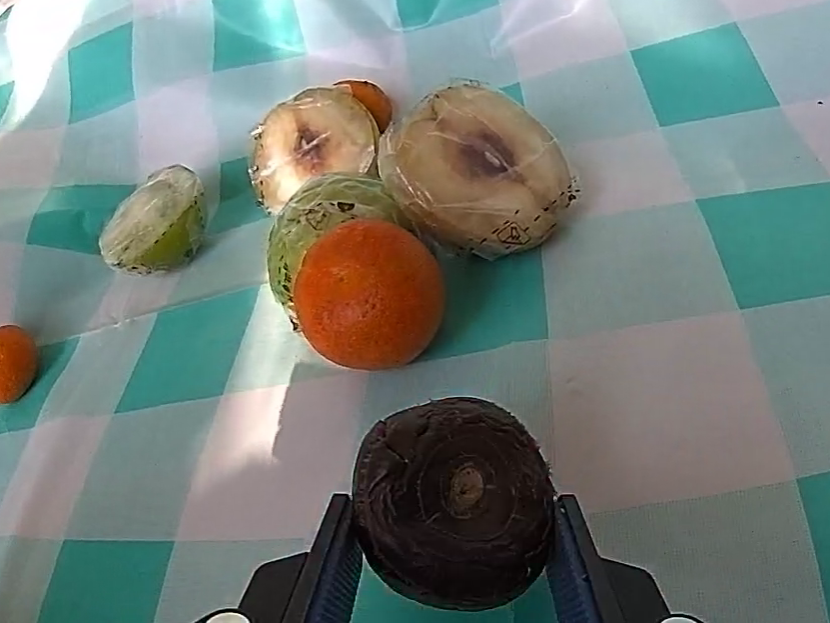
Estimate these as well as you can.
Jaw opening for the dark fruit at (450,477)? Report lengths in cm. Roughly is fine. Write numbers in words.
four centimetres
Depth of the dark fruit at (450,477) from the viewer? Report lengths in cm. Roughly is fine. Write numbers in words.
eleven centimetres
